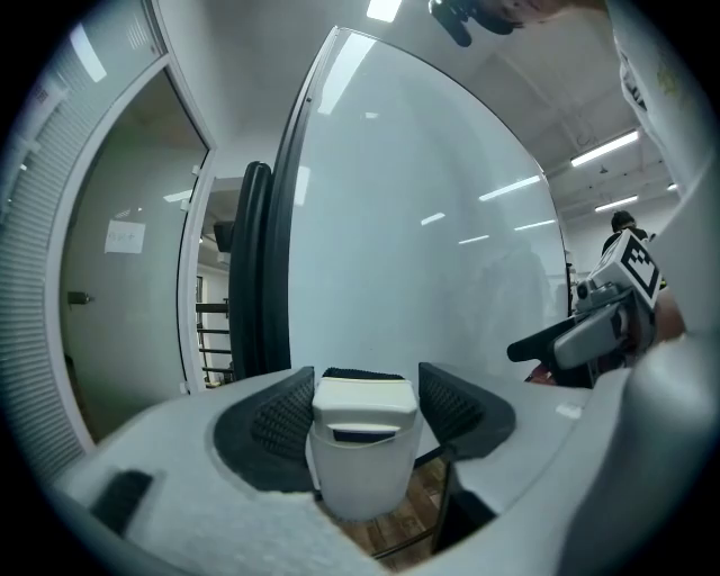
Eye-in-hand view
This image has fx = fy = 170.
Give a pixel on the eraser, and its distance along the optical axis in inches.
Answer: x=360, y=394, 3 inches
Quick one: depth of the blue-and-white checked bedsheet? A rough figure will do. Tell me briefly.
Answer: I'd need a view that shows the blue-and-white checked bedsheet, and this one doesn't.
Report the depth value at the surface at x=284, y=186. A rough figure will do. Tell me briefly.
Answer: It's about 5 inches away.
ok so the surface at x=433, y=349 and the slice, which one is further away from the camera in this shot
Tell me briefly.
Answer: There isn't a slice in this view.
